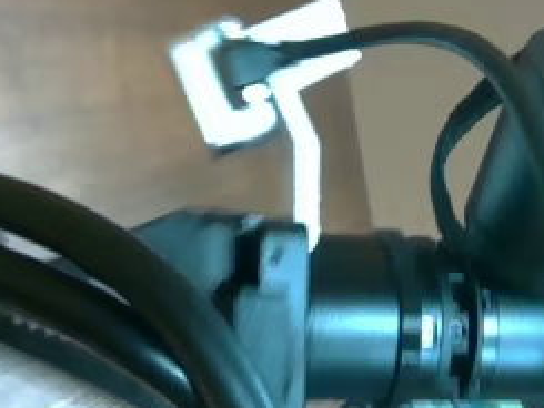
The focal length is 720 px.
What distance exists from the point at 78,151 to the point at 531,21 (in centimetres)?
58.9

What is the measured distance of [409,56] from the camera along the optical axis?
90.9cm

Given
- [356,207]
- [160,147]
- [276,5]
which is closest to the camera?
[160,147]

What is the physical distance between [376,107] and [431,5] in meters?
0.144

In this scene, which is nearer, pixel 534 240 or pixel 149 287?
pixel 149 287

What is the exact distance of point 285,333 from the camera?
0.616 feet

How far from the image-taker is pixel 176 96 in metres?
0.581

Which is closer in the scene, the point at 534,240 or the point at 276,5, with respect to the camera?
the point at 534,240

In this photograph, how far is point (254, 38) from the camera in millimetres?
219

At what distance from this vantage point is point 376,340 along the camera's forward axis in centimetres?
21.4

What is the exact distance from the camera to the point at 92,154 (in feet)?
1.592

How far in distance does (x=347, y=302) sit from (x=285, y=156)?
1.780ft

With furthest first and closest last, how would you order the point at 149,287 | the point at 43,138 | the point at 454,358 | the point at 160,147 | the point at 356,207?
the point at 356,207 → the point at 160,147 → the point at 43,138 → the point at 454,358 → the point at 149,287

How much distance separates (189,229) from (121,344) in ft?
0.439

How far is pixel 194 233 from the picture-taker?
8.18 inches

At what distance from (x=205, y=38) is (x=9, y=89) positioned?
0.244 m

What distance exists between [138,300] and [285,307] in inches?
4.62

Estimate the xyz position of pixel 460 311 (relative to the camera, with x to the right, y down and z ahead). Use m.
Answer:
(0.058, 0.033, 0.220)

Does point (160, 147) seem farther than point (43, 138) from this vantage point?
Yes

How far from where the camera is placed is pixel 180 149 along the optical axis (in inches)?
22.72

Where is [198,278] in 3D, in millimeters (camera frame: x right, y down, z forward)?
(-20, 21, 203)

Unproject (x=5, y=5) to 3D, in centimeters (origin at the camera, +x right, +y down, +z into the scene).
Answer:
(-15.6, -11.6, 43.1)

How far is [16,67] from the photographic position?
1.420 ft
